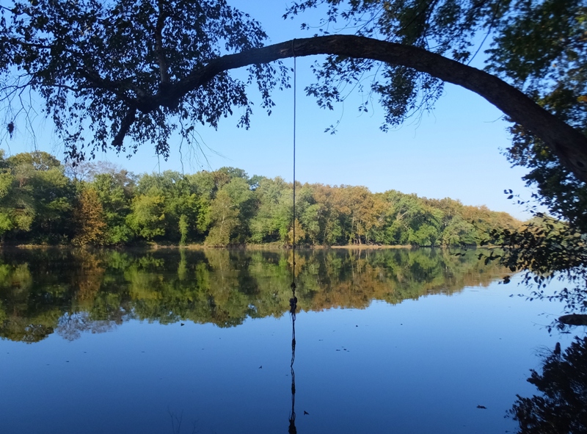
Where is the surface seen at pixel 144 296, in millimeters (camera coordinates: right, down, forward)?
(-3507, 1861, 10906)

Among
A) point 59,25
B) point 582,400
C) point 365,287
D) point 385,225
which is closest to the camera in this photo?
point 59,25

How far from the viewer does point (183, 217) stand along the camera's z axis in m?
43.5

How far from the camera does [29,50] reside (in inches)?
144

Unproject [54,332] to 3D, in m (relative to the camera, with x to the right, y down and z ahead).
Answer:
(-3.70, 1.78, 7.19)

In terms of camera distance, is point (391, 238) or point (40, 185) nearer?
point (40, 185)

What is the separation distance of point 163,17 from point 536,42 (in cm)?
346

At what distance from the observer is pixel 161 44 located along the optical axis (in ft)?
13.2

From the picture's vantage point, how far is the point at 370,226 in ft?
168

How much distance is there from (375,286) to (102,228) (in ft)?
102

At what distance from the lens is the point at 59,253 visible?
91.2 feet

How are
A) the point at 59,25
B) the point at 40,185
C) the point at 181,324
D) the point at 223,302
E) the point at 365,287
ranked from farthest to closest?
the point at 40,185 > the point at 365,287 > the point at 223,302 > the point at 181,324 > the point at 59,25

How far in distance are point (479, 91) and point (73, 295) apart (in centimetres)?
1041

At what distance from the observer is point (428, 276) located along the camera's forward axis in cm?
1728

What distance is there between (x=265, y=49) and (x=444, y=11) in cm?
227

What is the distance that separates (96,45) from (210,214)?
1568 inches

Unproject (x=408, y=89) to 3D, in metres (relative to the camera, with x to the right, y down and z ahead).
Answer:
(1.24, -1.38, 5.02)

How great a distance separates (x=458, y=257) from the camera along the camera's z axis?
1300 inches

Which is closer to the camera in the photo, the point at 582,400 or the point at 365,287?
the point at 582,400

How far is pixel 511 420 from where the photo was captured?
4117mm

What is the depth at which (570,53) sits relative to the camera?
461cm

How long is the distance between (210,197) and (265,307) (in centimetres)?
3554
